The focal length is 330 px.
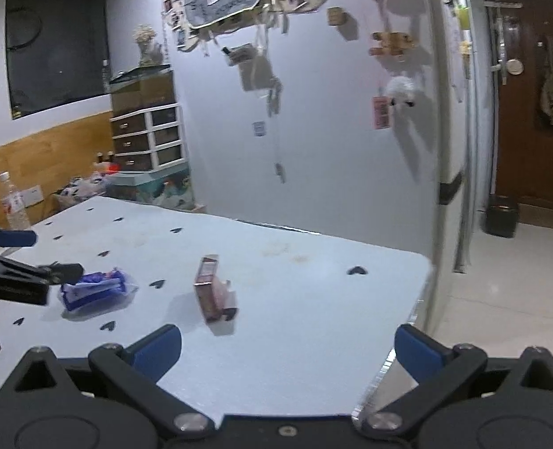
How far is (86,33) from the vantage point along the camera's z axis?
149.8cm

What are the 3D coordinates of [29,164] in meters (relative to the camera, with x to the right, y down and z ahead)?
(-1.272, -0.332, 1.334)

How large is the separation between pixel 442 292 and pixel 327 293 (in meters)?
1.05

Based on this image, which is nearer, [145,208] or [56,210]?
[145,208]

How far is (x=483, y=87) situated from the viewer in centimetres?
204.9

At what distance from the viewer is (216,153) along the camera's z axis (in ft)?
4.68

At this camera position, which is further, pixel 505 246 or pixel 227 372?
pixel 505 246

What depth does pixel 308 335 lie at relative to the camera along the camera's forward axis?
351 millimetres

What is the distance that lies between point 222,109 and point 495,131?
2.21 meters

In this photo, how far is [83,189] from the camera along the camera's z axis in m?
1.35

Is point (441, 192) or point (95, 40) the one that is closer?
point (441, 192)

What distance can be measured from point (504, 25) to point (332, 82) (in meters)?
2.23

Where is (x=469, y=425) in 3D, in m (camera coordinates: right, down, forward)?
(0.036, 0.037, 0.045)

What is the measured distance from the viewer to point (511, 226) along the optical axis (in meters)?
1.91

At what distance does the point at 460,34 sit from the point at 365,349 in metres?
1.17

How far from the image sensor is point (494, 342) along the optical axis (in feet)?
3.69

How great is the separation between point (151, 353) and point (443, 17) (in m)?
1.04

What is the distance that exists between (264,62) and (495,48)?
2.05 meters

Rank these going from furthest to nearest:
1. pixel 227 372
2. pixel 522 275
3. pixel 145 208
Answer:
pixel 522 275 → pixel 145 208 → pixel 227 372

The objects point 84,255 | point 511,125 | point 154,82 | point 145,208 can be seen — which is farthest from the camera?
point 511,125

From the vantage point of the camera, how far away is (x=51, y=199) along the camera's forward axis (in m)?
1.44

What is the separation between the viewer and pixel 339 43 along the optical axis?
36.01 inches

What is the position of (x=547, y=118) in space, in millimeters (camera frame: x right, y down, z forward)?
(2208, -933, 1933)
